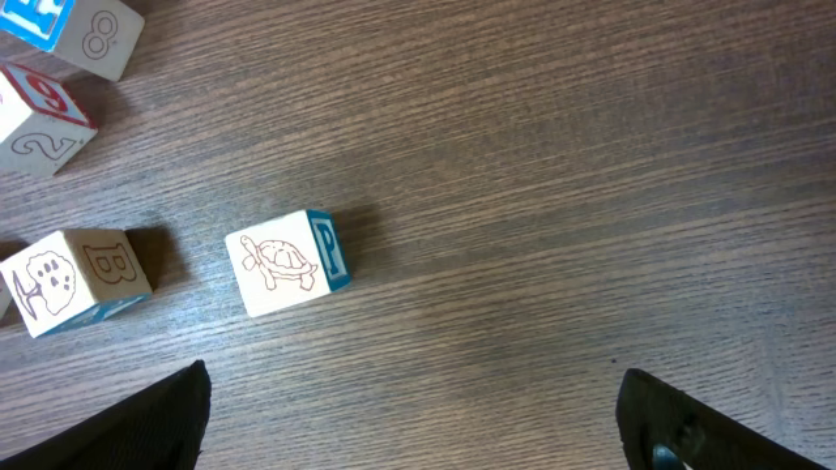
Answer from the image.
The cream cube at (85, 30): lateral and vertical shift needed to align the TCP? Answer in a sentence.
Slide 12.4 cm to the left and 7.5 cm up.
What move in the plane at right angles to the fingers makes the tool tip face the turtle cube at (285, 252) head-on? Answer in a sentence.
It needs 4.3 cm to the left and 0.6 cm up.
What is the Euclidean distance from the gripper fingertips to the red-numbered cube at (47, 128)? Tell me briefly.
About 17.4 cm from the red-numbered cube at (47, 128).
